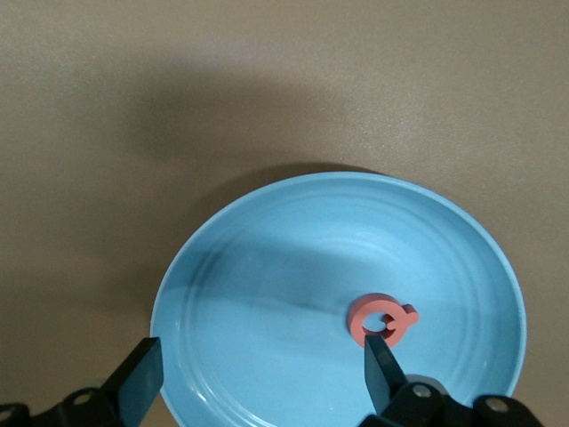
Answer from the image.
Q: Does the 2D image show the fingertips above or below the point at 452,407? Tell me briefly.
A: In the 2D image, the fingertips are above the point at 452,407.
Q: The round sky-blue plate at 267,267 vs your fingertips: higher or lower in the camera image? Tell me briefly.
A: The round sky-blue plate at 267,267 is higher in the camera image.
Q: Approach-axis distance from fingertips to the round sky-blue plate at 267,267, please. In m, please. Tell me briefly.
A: Estimated 0.029 m.
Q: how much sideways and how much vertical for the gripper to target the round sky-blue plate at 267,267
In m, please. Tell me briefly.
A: Adjust 0.000 m to the right and 0.028 m up.
